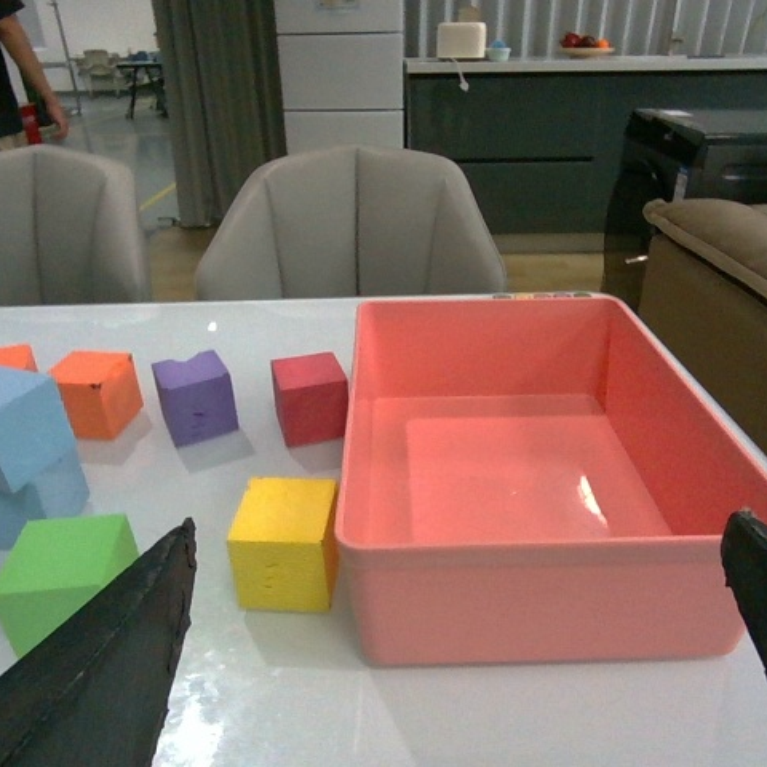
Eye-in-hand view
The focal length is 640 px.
Prompt: Estimate the distance from the fingertips to the yellow block located at column 282, row 550. I need it in centimeters. Number only.
Response: 30.0

Prompt: Give the lateral move that would center the gripper on the pink bin located at column 545, row 483. I need it in centimeters. Number only. Count right as positive.
Response: +12.7

Prompt: What's the forward offset of the pale blue block located at column 58, row 494 from the fingertips along the tool axis, in centimeters? Number only.
Response: 29.1

Prompt: camera to the pink bin located at column 545, row 483 distance pls
I need it in centimeters. Number only.
Response: 52.7

Prompt: With respect to the gripper, is the pale blue block located at column 58, row 494 located on the left or on the right?
Response: left

